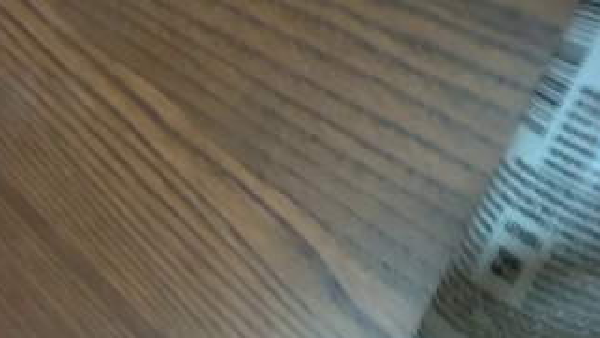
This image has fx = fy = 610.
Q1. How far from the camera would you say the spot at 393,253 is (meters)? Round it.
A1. It's about 0.16 m away.

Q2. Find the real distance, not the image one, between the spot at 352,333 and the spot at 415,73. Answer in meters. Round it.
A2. It comes to 0.07 m.

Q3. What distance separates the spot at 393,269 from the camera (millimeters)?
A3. The spot at 393,269 sits about 158 mm away.

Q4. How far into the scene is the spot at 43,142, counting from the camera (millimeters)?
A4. Its depth is about 224 mm.

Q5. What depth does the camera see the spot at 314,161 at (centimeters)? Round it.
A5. Roughly 16 cm from the viewpoint.

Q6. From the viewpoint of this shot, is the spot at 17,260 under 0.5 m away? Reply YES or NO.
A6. YES

